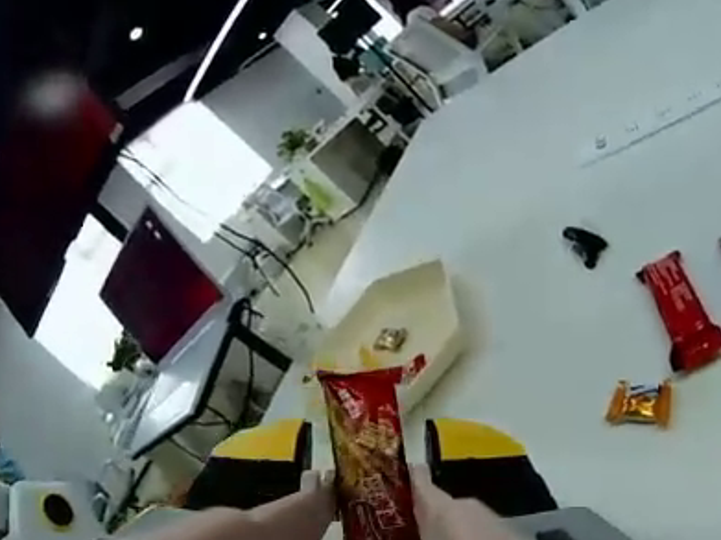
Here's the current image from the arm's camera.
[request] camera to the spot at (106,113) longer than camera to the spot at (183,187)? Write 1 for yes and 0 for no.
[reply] 0
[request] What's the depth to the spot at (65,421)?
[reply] about 292.1 centimetres
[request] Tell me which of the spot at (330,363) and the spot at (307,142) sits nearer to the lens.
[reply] the spot at (330,363)
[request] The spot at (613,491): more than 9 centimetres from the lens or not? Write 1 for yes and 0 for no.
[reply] 1
